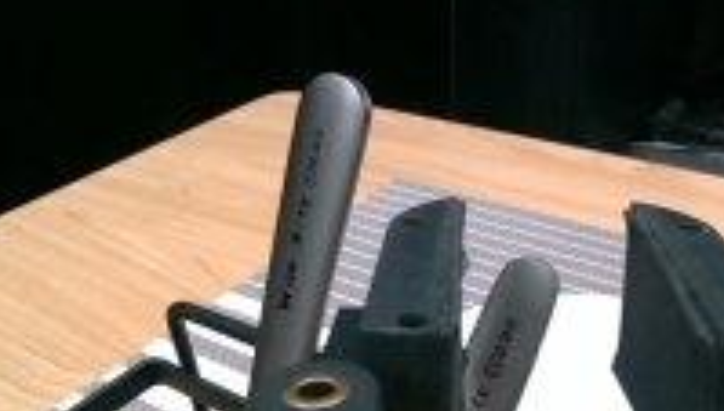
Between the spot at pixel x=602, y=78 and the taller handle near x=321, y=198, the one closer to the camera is the taller handle near x=321, y=198.
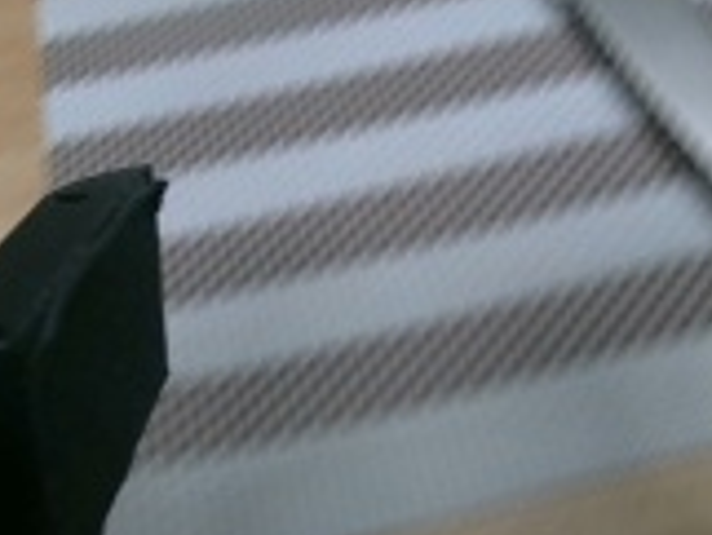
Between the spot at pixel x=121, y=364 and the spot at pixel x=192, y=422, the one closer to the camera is the spot at pixel x=121, y=364.
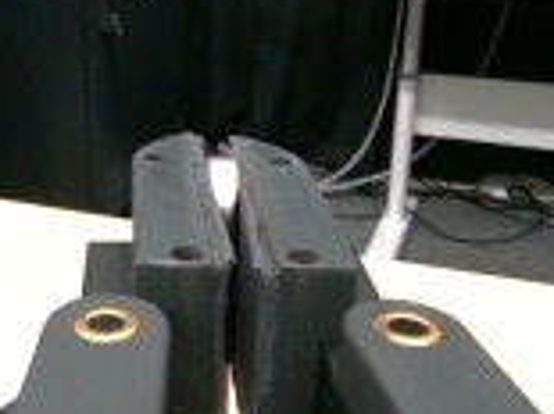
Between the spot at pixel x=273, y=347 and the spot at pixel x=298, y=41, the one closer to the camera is the spot at pixel x=273, y=347.
